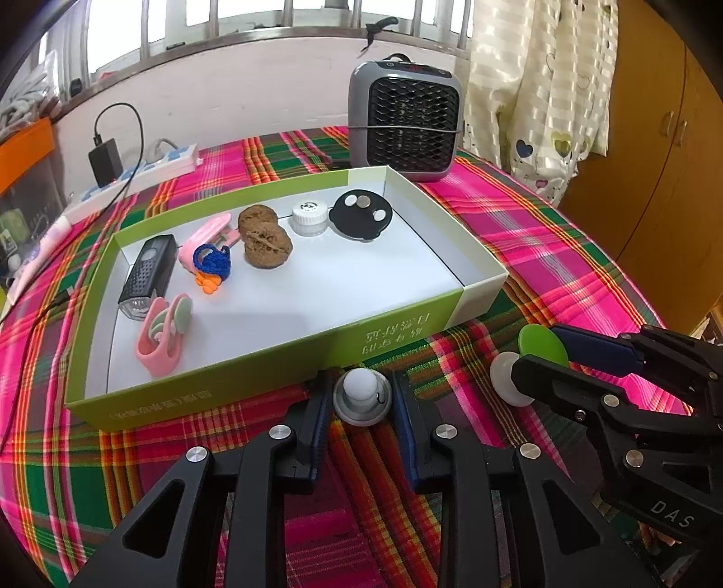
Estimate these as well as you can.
d(the green-and-white box at (407, 326), the spot at pixel (324, 291)) - 6.1cm
depth order the green-and-white box at (407, 326) vs the black disc at (360, 213) - farther - The black disc
closer to viewer the white jar at (308, 217) vs the black light at (147, 275) - The black light
depth order the pink roller at (164, 336) vs the grey heater at (405, 121) - farther - The grey heater
the power strip at (140, 177) camera depth - 26.0cm
the spot at pixel (324, 291) distance from lens - 16.4cm
camera-to-spot at pixel (307, 245) distance - 19.1cm
farther one between the spot at pixel (513, 243) and the spot at pixel (587, 190) - The spot at pixel (587, 190)
